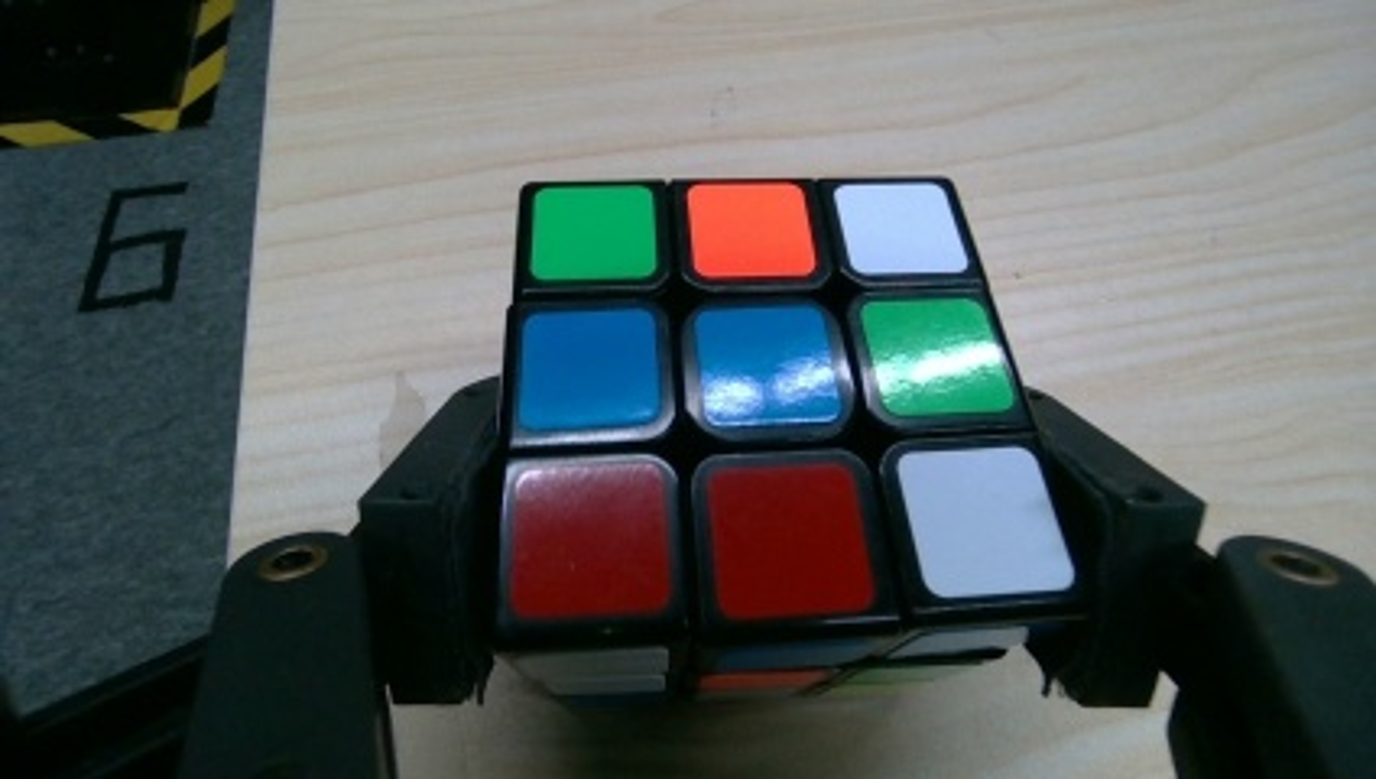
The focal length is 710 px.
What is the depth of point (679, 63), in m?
0.19
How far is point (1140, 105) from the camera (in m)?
0.19
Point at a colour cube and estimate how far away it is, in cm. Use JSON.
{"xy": [780, 530], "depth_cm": 6.5}
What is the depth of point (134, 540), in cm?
75.4
